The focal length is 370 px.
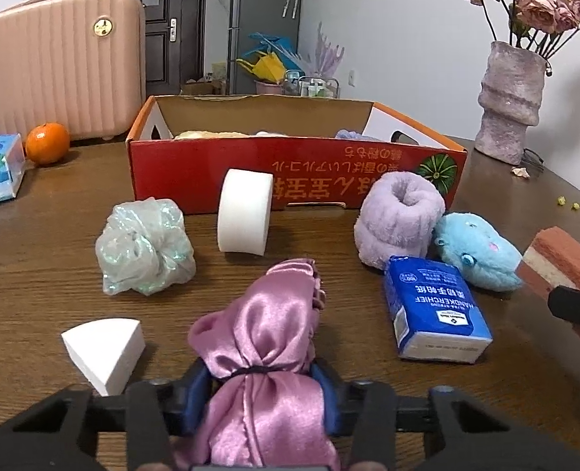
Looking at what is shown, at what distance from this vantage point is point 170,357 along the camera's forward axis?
17.8cm

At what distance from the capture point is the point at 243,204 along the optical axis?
230 mm

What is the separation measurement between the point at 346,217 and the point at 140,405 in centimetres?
27.6

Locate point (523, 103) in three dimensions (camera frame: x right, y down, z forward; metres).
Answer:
(0.444, -0.262, 0.565)

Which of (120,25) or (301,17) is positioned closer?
(120,25)

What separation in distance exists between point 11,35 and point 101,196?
31.8cm

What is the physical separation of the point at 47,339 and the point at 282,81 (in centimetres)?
241.8

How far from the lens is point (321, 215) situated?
32.9 cm

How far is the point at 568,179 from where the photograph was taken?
2.184ft

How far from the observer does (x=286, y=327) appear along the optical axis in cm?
13.5

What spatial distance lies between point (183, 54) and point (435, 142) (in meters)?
4.53

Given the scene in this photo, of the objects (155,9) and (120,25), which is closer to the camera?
(120,25)

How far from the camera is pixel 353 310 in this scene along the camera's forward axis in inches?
8.91

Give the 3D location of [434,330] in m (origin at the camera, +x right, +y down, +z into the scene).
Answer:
(0.077, 0.048, 0.179)

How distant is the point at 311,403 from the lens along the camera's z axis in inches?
4.25

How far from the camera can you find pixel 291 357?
0.13 metres

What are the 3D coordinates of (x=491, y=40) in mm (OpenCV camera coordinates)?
(604, -595, 864)

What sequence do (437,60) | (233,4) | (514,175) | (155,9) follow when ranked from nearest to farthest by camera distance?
(514,175) → (437,60) → (233,4) → (155,9)

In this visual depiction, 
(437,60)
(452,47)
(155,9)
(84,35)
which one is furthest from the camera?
(155,9)

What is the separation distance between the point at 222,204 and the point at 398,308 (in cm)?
12.5

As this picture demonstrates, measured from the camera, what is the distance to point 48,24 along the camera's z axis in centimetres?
36.1

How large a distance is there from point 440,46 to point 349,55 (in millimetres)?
823

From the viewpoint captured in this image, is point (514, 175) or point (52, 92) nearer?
point (52, 92)
